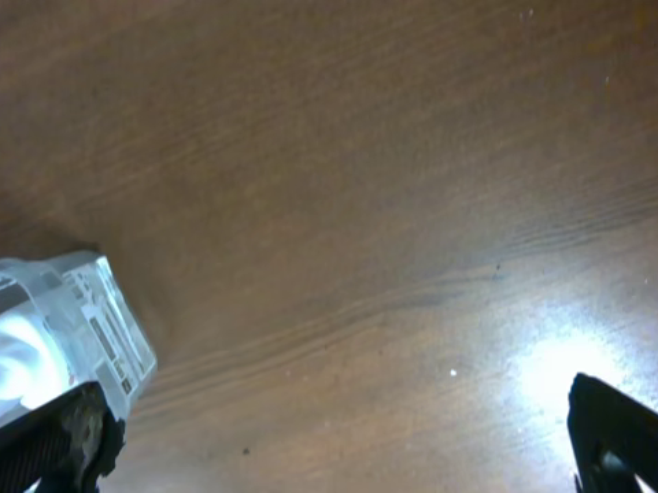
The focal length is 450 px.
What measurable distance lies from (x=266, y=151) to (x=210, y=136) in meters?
0.04

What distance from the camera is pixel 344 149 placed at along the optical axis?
324 mm

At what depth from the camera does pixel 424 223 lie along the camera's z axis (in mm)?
334

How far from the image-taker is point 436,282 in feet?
1.12

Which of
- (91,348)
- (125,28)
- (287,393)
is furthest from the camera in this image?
(287,393)

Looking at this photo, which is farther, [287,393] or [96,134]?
[287,393]

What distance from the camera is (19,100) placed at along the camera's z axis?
0.32m

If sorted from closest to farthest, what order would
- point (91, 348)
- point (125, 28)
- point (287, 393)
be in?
point (91, 348) < point (125, 28) < point (287, 393)

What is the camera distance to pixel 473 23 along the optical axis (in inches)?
12.18

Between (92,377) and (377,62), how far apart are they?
10.99 inches

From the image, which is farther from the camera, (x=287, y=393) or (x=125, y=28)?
(x=287, y=393)

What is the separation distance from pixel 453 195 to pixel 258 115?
154 mm

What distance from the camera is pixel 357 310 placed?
0.35m

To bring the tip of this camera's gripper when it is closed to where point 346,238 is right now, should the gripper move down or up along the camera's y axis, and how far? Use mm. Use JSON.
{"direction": "up", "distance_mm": 40}

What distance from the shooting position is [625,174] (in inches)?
12.93

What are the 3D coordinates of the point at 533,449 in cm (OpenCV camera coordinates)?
(17.0, 16.9, 37.1)

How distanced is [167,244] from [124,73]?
0.13m

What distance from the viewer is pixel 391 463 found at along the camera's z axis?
37.3cm

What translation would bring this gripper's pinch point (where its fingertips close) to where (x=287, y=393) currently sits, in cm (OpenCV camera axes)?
(-3.2, 8.5, 26.5)

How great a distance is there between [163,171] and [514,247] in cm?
26.9

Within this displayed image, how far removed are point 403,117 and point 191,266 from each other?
19.4cm

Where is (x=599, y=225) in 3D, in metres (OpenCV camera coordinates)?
(0.203, -0.016, 0.335)

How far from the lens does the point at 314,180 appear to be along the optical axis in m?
0.33

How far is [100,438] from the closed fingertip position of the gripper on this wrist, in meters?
0.04

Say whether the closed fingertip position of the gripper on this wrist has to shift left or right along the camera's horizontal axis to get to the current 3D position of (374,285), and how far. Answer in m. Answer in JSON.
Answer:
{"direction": "right", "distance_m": 0.037}

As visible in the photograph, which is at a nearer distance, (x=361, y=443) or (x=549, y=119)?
(x=549, y=119)

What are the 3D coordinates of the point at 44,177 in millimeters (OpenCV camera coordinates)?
(-213, -52, 326)
